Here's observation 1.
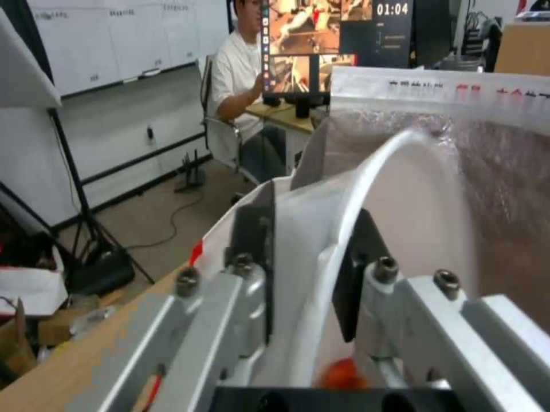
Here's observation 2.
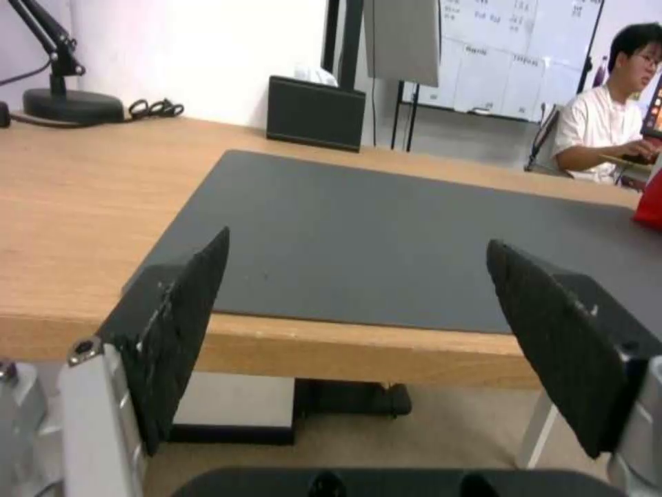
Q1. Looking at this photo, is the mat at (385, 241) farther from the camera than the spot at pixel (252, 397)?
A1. No.

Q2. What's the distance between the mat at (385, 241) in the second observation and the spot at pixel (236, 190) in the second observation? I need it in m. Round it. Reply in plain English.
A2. 0.19 m or so.

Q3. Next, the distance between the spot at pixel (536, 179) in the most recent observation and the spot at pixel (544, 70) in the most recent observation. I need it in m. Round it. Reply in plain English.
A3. Roughly 2.57 m in a straight line.

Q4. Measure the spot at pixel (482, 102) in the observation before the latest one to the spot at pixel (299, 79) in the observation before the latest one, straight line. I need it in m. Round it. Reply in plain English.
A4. approx 0.96 m

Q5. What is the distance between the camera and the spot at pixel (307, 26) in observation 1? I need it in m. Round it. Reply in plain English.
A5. It's roughly 1.11 m from the lens.

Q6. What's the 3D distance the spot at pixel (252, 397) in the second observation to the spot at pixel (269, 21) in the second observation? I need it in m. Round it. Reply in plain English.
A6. It's about 0.82 m.

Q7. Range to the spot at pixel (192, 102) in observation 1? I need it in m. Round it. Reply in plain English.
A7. Looks like 2.90 m.

